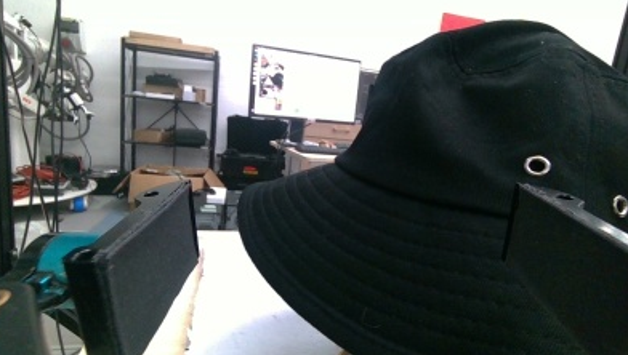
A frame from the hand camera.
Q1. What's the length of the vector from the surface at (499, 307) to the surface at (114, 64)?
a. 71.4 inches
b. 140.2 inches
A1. b

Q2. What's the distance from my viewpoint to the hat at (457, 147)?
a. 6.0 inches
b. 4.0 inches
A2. a

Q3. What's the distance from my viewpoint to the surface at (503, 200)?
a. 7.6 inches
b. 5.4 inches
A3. b

